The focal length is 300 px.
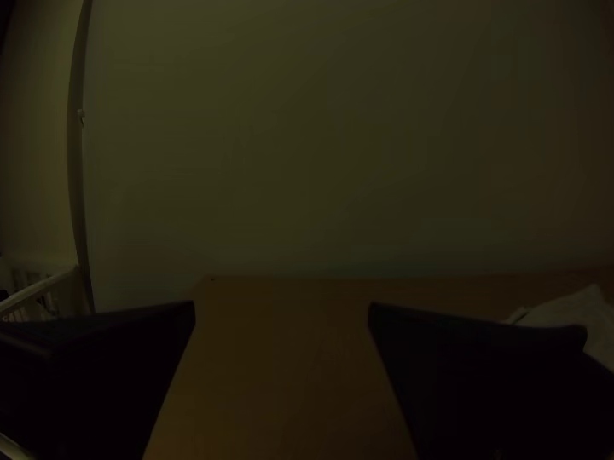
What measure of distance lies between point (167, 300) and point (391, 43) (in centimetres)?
75.4

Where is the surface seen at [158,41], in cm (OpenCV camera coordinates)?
(-32.1, -42.8, 49.6)

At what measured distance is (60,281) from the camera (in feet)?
1.864

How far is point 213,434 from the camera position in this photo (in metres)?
0.193

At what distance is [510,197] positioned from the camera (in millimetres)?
542

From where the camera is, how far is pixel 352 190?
55.9 centimetres

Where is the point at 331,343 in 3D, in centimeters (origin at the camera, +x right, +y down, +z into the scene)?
(3.1, 13.9, 34.2)

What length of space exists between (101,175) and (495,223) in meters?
0.911

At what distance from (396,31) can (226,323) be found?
62.0cm

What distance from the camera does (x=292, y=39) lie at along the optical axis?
0.494 metres

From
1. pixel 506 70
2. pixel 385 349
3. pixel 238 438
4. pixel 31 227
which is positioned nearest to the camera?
pixel 385 349

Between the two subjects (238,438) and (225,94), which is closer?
(238,438)

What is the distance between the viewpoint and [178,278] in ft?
2.025

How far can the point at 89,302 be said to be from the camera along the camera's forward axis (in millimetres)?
663

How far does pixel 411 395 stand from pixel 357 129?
522 mm

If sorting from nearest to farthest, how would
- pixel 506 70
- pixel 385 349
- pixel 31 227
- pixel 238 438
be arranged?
1. pixel 385 349
2. pixel 238 438
3. pixel 506 70
4. pixel 31 227

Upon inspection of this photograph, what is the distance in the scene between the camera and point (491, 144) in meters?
0.520

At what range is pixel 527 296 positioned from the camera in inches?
16.36

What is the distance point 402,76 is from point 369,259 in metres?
0.376

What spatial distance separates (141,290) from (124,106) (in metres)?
0.446

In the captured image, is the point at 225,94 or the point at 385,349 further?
the point at 225,94

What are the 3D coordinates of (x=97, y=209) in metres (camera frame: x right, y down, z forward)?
(-0.512, -0.054, 0.592)

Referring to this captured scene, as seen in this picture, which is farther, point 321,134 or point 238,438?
point 321,134
